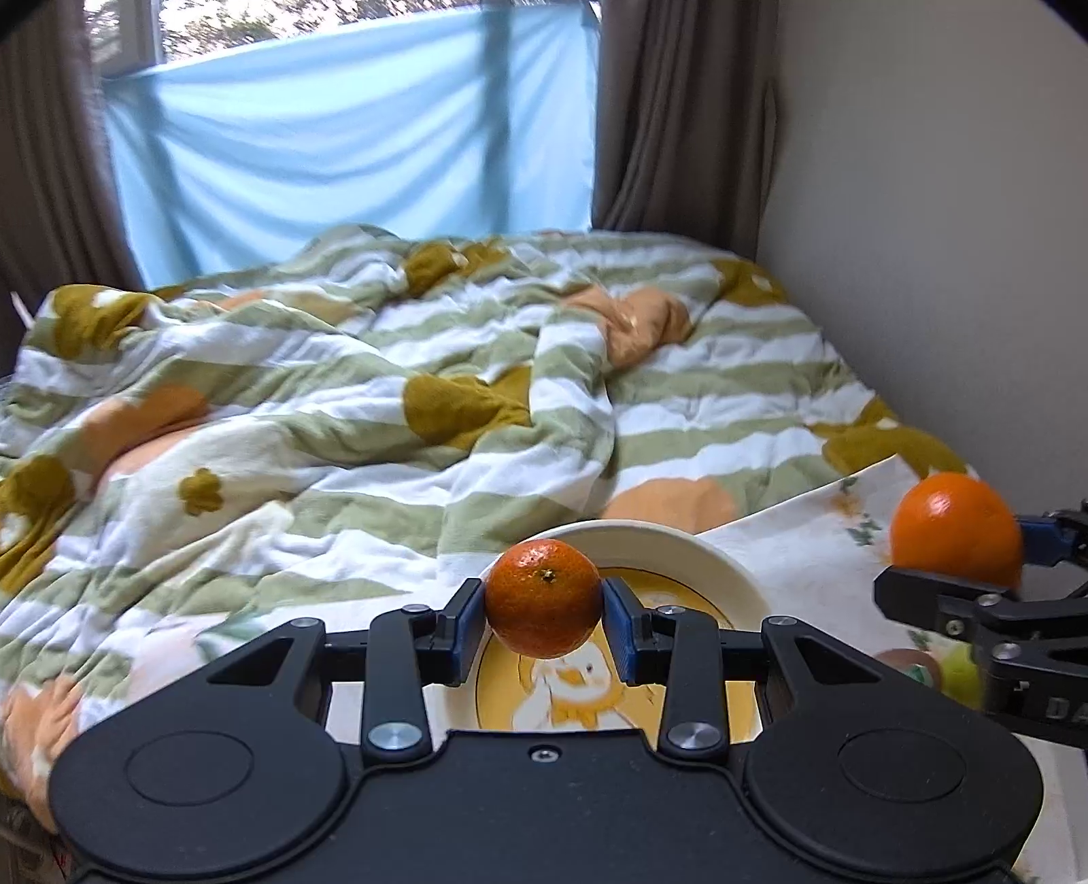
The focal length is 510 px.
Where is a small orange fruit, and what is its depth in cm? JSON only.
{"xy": [542, 590], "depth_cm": 12.8}
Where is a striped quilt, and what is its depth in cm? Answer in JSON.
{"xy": [326, 434], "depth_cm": 60.1}
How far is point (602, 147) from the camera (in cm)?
106.3
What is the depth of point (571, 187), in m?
1.249
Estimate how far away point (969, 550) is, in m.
0.111
